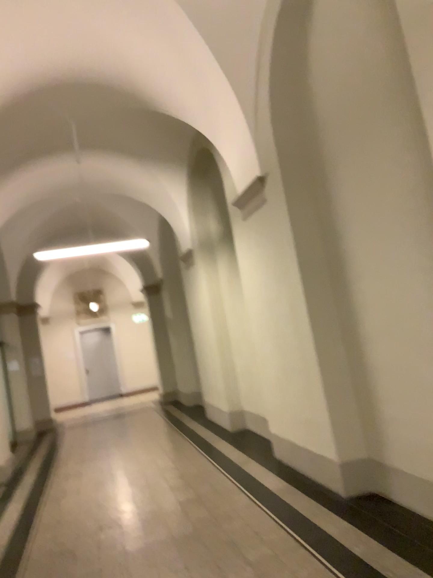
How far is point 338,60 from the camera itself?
149 inches

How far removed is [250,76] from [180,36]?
76 cm

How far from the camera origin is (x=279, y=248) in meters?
4.86

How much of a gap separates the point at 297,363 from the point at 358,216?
5.56 feet

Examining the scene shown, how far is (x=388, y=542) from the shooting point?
11.0 feet

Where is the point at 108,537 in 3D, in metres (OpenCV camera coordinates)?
(-0.96, 2.27, 4.32)

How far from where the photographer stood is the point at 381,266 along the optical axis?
366cm

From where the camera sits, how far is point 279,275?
498 centimetres

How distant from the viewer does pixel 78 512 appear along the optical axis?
16.3 ft

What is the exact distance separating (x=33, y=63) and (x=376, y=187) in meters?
3.53

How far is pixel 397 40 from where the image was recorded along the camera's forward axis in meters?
3.17

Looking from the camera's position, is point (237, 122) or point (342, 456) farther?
point (237, 122)

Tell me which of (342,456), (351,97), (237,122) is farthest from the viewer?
(237,122)

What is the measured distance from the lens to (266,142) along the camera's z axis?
4.76 metres

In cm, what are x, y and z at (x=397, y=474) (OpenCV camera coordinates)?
(145, 153, 387)

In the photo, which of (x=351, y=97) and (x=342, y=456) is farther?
(x=342, y=456)

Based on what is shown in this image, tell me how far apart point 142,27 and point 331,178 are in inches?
88.9

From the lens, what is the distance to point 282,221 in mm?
4691

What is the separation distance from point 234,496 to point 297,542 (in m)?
1.33

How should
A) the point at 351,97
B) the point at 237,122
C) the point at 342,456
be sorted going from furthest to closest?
the point at 237,122, the point at 342,456, the point at 351,97

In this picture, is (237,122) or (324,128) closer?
(324,128)

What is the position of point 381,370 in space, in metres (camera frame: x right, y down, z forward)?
(1.33, 0.70, 3.88)

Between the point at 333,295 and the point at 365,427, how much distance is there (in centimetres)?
118
